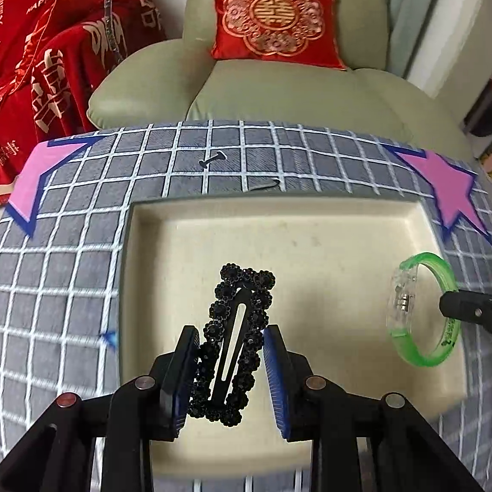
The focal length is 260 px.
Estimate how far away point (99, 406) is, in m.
0.07
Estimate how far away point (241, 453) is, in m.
0.16
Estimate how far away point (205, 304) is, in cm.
20.8
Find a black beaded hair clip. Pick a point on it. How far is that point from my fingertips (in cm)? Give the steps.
Where the fingertips would meet: at (231, 334), depth ≈ 13.1 cm
Black beaded hair clip: at (241, 286), depth ≈ 13.4 cm
Forward = object depth - fingertip depth = 13.4 - 13.1 = 0.3 cm
Right of the fingertips ≈ 0.5 cm
Down from the fingertips ≈ -2.4 cm
Straight-line distance = √(forward² + right² + down²) = √(0.3² + 0.5² + (-2.4)²) = 2.5 cm
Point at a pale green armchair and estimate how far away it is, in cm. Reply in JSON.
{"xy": [169, 80], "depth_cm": 47.5}
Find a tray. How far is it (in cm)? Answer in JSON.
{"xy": [334, 253], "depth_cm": 23.1}
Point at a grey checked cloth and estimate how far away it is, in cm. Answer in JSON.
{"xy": [48, 298], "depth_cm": 20.4}
